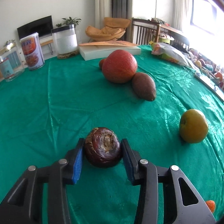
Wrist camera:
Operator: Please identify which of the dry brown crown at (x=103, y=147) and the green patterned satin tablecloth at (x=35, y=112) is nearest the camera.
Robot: the dry brown crown
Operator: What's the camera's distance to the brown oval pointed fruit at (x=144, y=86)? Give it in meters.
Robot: 0.16 m
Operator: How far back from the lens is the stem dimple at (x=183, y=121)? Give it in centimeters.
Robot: 13 cm
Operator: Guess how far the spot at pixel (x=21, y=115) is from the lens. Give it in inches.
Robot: 6 in
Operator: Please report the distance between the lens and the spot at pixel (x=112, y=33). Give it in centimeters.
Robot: 138 cm
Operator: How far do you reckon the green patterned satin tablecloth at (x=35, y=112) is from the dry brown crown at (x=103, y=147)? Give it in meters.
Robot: 0.14 m
